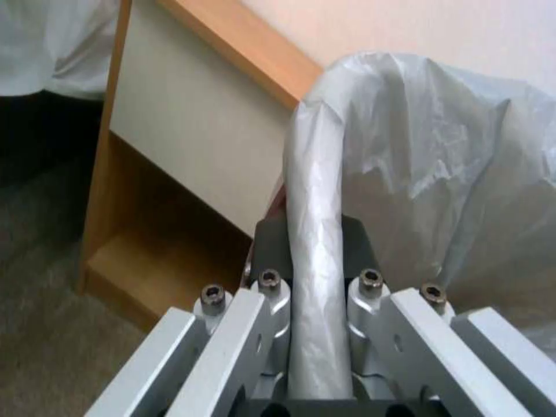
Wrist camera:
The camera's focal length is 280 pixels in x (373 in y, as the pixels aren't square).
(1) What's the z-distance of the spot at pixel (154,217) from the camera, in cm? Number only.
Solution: 63.3
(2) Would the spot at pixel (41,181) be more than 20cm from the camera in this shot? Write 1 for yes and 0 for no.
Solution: 1
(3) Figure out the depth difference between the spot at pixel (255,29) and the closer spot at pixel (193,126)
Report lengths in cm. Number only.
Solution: 10.5
